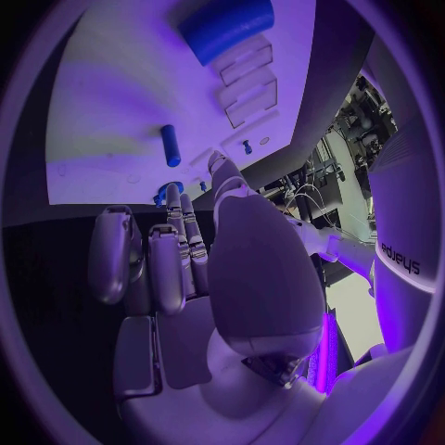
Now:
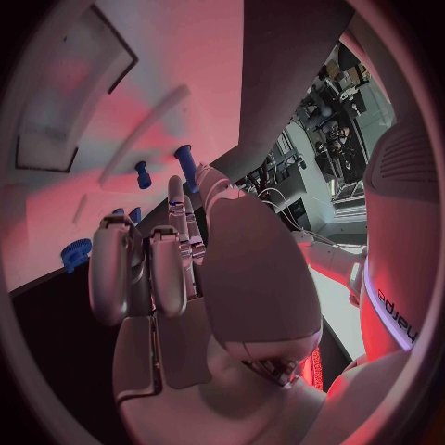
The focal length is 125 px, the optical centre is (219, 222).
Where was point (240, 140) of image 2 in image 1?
[292, 139]
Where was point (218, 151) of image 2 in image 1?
[277, 147]
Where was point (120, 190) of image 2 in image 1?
[225, 153]
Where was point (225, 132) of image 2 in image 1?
[284, 135]
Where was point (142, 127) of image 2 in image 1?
[255, 124]
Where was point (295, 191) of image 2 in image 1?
[331, 201]
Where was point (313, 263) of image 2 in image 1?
[340, 257]
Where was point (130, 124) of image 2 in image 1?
[252, 121]
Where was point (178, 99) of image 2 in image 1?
[272, 116]
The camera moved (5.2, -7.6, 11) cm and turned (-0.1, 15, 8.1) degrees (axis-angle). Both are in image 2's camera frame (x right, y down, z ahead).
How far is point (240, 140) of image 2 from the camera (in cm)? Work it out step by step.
In image 1: (292, 139)
Lens distortion: too large to triangulate
Estimated depth: about 21.8 cm
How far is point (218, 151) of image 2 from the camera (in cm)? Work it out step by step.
In image 1: (277, 147)
Lens distortion: too large to triangulate
Estimated depth: about 20.4 cm
